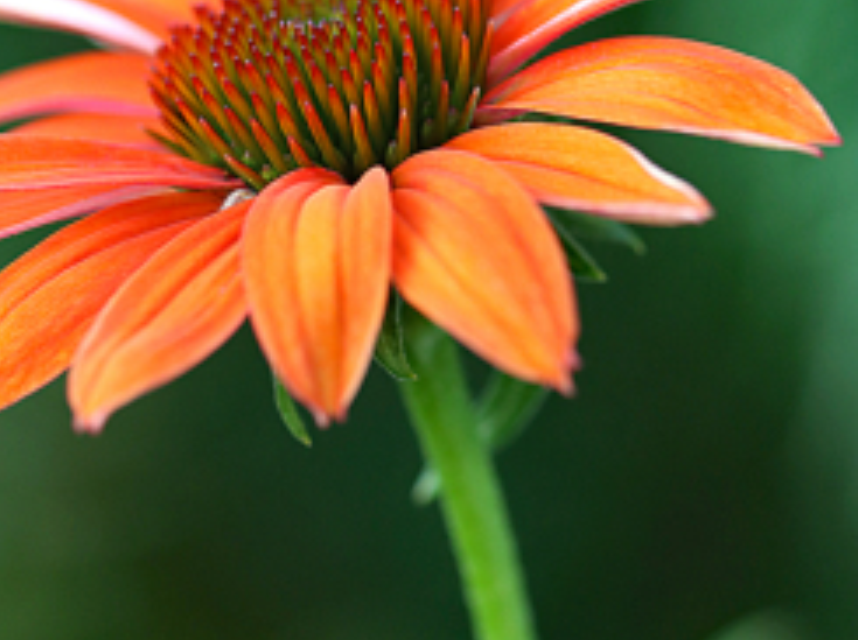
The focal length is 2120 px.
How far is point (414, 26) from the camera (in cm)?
19.4
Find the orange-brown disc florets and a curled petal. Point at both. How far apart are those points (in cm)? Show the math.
Orange-brown disc florets: at (327, 61), depth ≈ 19.0 cm
Curled petal: at (33, 166), depth ≈ 18.9 cm
Offset across the image ≈ 2.8 cm
Depth offset = 19.0 - 18.9 = 0.1 cm
Distance = √(offset across the image² + depth offset²) = √(2.8² + 0.1²) = 2.8 cm
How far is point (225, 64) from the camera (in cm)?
19.8
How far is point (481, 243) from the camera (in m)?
0.16
